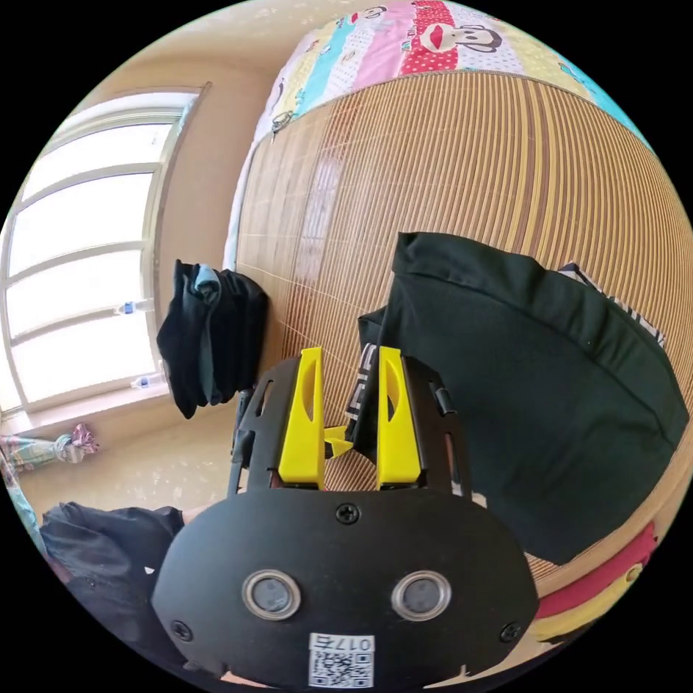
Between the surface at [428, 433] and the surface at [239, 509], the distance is 0.07 metres.
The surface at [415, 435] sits 0.07 metres from the camera.
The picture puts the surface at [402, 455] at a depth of 0.06 metres.
